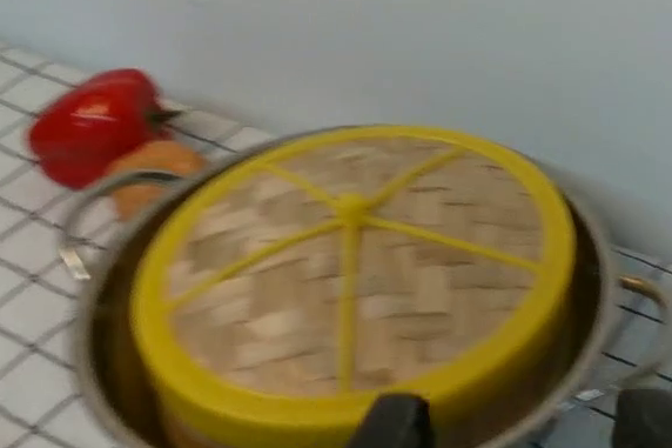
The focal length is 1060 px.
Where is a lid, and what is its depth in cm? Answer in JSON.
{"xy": [355, 271], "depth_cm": 51.3}
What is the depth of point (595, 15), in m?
0.606
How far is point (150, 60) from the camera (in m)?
0.819
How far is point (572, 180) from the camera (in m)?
0.683
